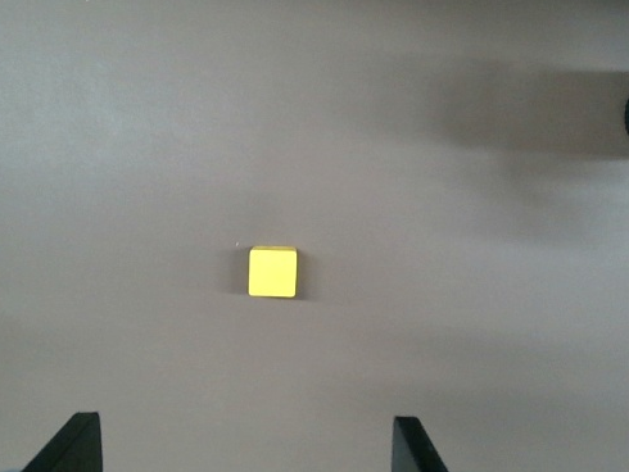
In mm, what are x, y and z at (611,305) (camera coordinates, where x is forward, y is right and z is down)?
(595, 346, 82)

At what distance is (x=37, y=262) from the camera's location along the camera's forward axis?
22.10 inches

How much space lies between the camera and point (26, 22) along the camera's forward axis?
543mm

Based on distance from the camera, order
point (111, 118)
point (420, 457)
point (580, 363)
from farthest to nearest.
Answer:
point (580, 363) > point (111, 118) > point (420, 457)

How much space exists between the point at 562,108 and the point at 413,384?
1.175ft

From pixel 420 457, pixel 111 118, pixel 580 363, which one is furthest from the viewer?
pixel 580 363

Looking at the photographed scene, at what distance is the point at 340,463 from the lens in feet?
1.948

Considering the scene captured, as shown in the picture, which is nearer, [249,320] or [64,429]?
[64,429]

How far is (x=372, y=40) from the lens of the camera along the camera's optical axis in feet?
1.844

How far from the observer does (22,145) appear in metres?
0.552

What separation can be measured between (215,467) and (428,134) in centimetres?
46.8

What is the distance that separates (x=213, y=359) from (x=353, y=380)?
6.58 inches

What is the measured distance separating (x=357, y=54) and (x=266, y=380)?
15.31 inches

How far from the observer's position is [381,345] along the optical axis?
0.586 metres

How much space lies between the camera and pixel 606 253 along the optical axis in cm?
59.0

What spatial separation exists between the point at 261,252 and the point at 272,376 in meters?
0.161

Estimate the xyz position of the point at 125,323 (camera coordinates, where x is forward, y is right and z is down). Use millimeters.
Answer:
(571, -224, 104)

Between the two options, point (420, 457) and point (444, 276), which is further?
point (444, 276)

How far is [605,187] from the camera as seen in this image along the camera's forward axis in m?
0.585

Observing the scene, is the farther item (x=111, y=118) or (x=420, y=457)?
(x=111, y=118)

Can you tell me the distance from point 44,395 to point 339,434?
359 mm

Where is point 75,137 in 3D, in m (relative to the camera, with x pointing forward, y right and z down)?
(0.554, -0.274, -0.113)

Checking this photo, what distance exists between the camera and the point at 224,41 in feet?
1.819
